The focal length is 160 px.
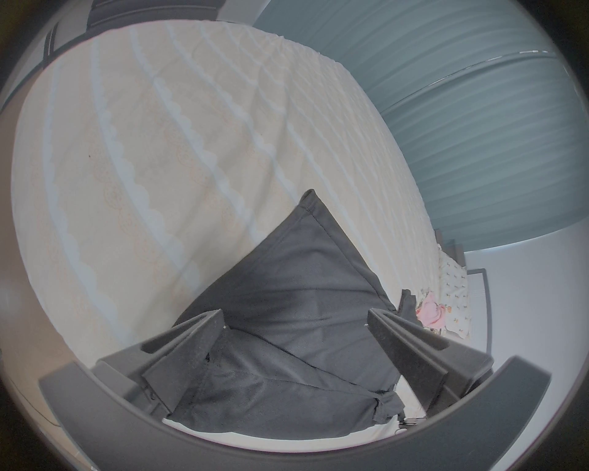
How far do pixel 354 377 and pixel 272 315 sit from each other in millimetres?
218

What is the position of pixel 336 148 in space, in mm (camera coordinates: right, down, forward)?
(90, -182, 304)

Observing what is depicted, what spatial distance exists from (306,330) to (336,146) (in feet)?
1.12

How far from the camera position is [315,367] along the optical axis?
0.17m

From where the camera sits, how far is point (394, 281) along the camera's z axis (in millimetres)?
364

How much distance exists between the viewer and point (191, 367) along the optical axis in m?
0.05

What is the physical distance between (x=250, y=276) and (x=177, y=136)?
0.541 feet

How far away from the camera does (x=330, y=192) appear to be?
0.26 metres

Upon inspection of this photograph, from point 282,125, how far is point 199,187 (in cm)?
16.3

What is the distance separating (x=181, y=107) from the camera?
0.13 meters

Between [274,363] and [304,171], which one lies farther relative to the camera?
[304,171]

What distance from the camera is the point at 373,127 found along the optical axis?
1.853ft

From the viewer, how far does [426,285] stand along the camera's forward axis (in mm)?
626

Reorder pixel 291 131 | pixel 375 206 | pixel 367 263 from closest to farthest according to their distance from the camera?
pixel 291 131, pixel 367 263, pixel 375 206

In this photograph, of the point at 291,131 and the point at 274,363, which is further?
the point at 291,131

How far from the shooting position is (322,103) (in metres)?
0.33

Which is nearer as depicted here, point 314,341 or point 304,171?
point 314,341

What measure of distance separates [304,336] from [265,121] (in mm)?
290

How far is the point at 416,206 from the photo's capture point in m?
0.75

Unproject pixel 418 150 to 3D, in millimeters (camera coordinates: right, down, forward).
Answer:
(1055, -723, 1035)

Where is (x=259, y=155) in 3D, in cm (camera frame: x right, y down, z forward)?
(-4.3, -10.0, 18.3)

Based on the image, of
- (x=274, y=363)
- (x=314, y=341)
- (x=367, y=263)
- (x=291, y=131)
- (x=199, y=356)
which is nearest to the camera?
(x=199, y=356)

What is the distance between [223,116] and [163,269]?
18.6cm
